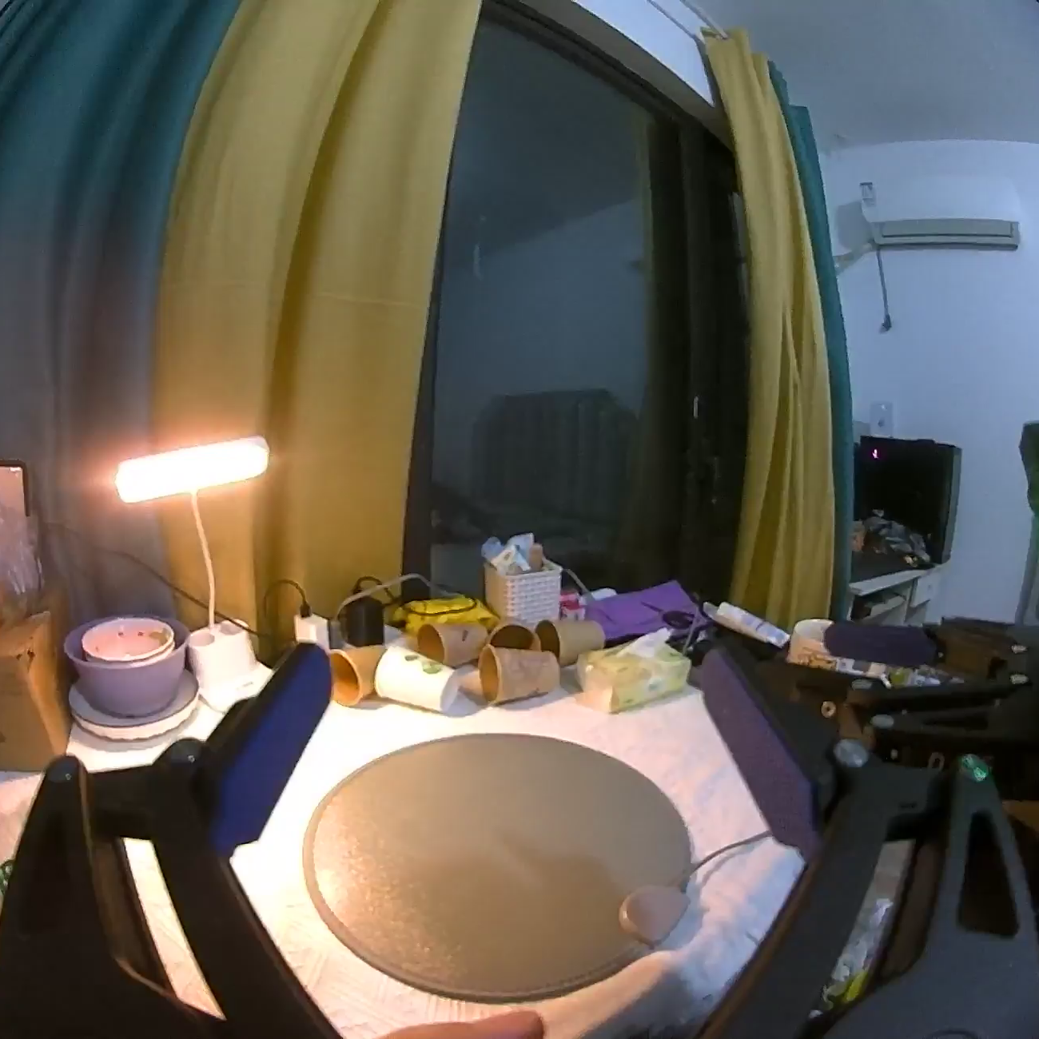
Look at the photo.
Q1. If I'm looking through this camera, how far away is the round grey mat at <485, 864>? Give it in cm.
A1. Approximately 30.5 cm.

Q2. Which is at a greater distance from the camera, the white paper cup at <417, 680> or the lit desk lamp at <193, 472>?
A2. The white paper cup.

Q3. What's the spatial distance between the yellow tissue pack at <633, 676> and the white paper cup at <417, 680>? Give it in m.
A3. I get 0.252 m.

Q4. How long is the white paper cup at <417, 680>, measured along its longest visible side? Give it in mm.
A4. Maybe 99 mm.

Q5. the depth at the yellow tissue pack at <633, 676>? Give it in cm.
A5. Its depth is about 54.5 cm.

